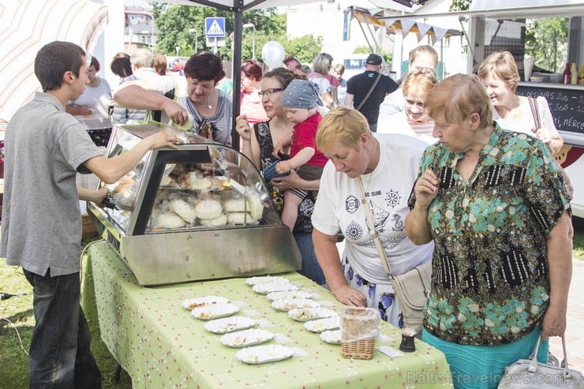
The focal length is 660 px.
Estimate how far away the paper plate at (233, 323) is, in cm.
242.0
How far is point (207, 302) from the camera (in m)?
2.688
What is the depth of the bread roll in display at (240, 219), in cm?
314.6
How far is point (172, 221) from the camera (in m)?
3.021
